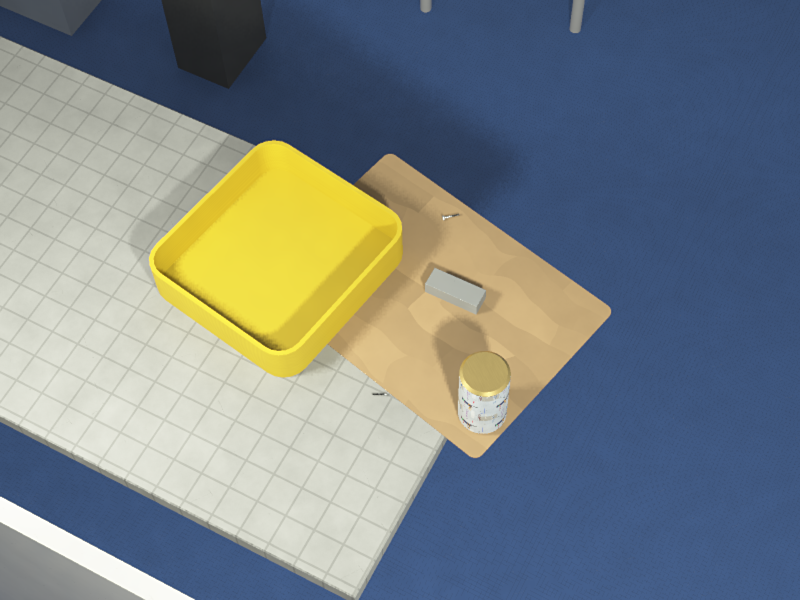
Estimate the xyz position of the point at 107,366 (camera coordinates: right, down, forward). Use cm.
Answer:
(-40.7, 9.3, 190.6)

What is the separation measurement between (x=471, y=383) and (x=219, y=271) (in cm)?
44.6

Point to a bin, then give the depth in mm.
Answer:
[277, 257], 1986 mm

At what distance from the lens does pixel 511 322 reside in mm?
1928

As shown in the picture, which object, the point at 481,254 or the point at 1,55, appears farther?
the point at 1,55

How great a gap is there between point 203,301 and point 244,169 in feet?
0.68

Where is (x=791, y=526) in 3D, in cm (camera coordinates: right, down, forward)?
(78.9, 45.6, 275.8)

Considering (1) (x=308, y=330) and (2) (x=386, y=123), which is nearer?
(1) (x=308, y=330)

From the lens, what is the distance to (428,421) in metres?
1.85

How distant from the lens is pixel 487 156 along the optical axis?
323.1cm

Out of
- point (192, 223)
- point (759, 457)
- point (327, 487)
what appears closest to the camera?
point (327, 487)

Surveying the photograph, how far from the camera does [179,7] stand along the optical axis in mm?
3157

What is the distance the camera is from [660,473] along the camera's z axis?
282.0 centimetres

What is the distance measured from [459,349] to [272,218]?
13.74 inches

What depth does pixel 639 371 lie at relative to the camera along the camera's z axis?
9.643 feet

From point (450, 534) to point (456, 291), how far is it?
96.6cm

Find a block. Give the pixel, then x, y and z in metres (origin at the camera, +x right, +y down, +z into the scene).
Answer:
(455, 291), at (0.078, -0.012, 1.928)

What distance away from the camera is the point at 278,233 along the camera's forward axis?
2.01 meters

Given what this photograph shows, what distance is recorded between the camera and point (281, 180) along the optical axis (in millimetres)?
2054
